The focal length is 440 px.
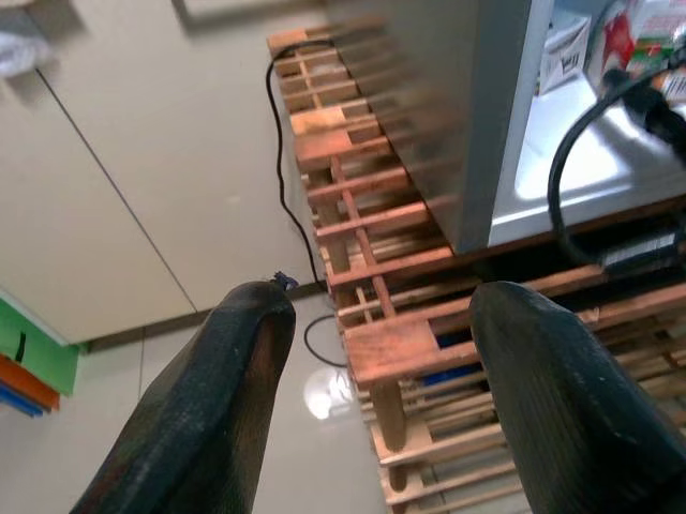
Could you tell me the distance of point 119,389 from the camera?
2.988ft

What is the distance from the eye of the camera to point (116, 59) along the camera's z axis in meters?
0.533

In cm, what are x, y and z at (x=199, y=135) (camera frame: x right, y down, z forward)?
(-21.4, -17.4, 63.1)

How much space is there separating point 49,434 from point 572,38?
1.082 metres

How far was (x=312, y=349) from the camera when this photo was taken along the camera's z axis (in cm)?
92.9

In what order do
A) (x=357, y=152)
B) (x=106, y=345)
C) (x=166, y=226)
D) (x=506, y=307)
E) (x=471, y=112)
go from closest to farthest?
1. (x=506, y=307)
2. (x=471, y=112)
3. (x=357, y=152)
4. (x=166, y=226)
5. (x=106, y=345)

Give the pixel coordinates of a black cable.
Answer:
[279, 162]

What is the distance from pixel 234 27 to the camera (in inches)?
21.15

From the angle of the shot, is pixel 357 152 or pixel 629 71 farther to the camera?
pixel 357 152

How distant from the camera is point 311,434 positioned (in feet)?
2.734

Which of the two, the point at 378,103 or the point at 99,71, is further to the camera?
the point at 99,71

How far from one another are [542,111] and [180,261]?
2.214 ft

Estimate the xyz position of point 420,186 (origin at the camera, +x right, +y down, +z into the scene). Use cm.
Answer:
(5.5, -5.0, 31.8)

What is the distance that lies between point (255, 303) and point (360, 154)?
31.7cm

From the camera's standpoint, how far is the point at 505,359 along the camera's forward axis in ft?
0.283

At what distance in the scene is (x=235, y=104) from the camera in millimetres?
608

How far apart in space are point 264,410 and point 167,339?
38.74 inches

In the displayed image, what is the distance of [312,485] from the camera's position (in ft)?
2.553
